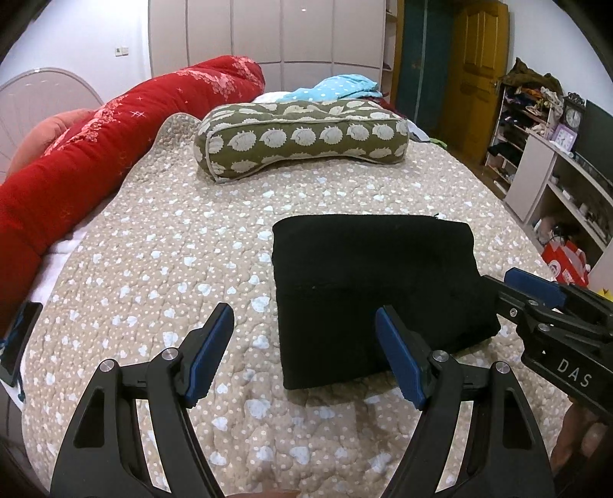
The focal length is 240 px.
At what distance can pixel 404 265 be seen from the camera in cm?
18.6

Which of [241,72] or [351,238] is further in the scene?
[241,72]

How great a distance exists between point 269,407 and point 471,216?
384 millimetres

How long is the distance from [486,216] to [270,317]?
1.242ft

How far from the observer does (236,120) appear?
1.106ft

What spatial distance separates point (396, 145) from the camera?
1.321 ft

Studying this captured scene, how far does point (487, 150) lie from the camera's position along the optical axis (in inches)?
66.42

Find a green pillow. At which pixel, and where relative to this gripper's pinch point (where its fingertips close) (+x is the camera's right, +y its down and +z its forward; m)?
[303, 139], offset (0.001, -0.223, 0.240)

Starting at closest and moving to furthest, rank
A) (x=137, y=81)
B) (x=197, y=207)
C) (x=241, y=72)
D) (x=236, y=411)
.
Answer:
1. (x=236, y=411)
2. (x=197, y=207)
3. (x=241, y=72)
4. (x=137, y=81)

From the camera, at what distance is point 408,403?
0.484ft

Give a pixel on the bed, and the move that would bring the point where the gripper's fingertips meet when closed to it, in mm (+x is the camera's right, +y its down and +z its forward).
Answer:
(153, 244), offset (-202, -43, 144)

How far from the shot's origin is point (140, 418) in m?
0.124

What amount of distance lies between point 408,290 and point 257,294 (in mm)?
138

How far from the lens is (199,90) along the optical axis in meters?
0.561

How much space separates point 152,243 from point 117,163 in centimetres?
26.7

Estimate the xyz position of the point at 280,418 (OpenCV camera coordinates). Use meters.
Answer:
(-0.017, 0.125, 0.144)

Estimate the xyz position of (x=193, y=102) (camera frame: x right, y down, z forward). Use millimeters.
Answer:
(-323, -437, 541)

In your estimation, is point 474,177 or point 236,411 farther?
point 474,177

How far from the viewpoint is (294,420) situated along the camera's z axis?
143 mm
